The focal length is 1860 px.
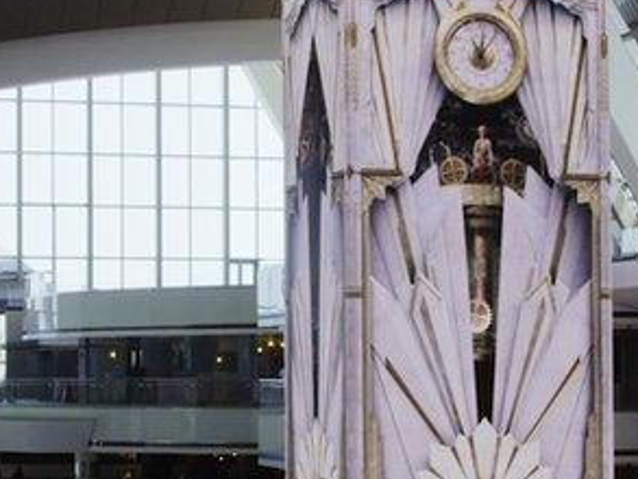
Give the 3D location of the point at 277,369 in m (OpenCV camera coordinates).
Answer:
(-0.80, 2.50, 35.72)

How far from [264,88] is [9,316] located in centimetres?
931

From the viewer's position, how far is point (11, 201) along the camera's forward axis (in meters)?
51.9

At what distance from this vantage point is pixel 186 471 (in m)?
37.9

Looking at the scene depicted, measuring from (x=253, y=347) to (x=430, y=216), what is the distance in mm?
16691

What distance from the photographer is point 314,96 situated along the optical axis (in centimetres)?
2046

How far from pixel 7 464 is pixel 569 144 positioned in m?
25.4

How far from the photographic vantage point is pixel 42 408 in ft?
116

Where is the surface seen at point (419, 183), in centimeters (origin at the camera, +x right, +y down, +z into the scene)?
(107, -59, 1985)

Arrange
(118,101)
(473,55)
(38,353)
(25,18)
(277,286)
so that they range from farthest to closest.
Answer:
(118,101), (38,353), (277,286), (25,18), (473,55)

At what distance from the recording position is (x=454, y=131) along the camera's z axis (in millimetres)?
20019

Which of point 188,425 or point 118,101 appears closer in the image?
point 188,425

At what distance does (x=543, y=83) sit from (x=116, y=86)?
33.3 metres

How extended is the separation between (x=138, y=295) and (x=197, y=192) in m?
16.0

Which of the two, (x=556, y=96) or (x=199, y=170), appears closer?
(x=556, y=96)

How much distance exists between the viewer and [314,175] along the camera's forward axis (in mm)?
20608

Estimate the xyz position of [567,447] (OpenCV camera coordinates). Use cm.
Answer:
(273, 229, 2047)

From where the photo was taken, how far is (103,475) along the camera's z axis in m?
38.5

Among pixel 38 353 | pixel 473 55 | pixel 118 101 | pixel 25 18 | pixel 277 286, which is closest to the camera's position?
pixel 473 55

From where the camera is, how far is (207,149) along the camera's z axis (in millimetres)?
53010

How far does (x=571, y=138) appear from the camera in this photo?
67.2 feet

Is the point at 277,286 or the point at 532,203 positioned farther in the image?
the point at 277,286

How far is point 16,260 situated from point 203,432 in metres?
19.8
